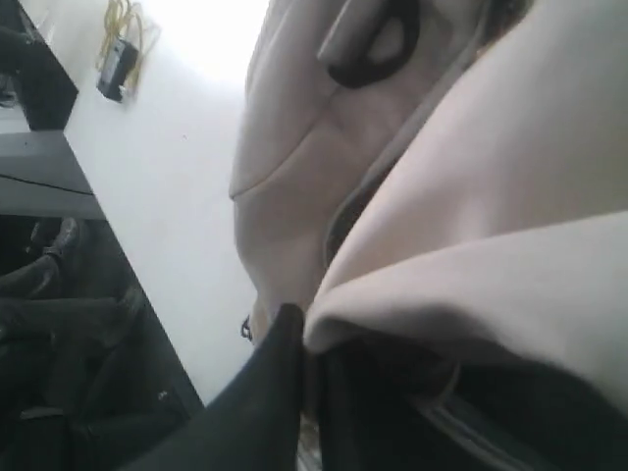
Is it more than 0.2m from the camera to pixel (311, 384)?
No
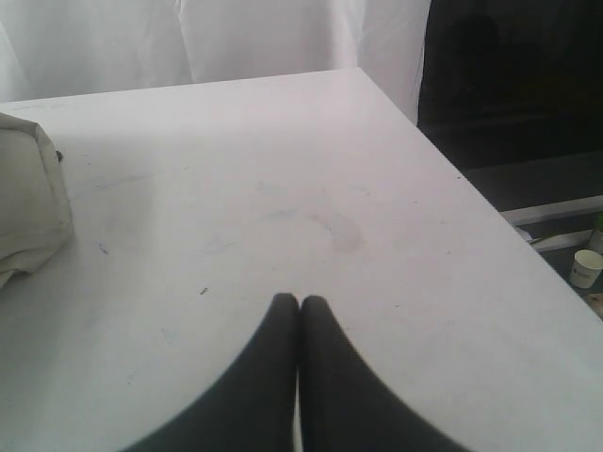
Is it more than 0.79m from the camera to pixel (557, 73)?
Yes
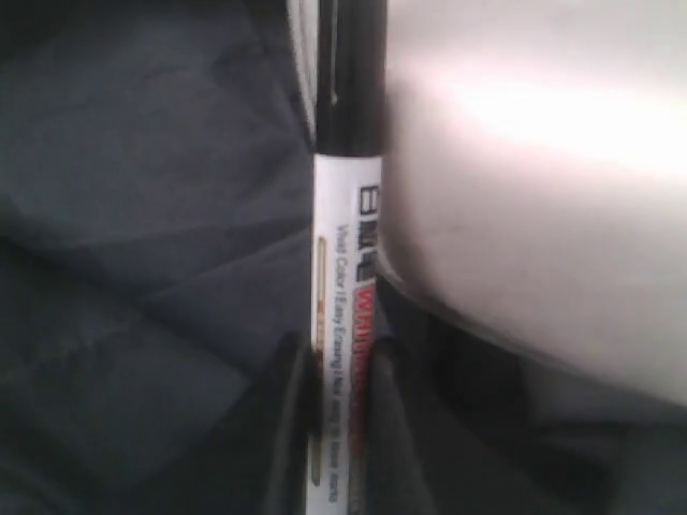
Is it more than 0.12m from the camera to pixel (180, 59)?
Yes
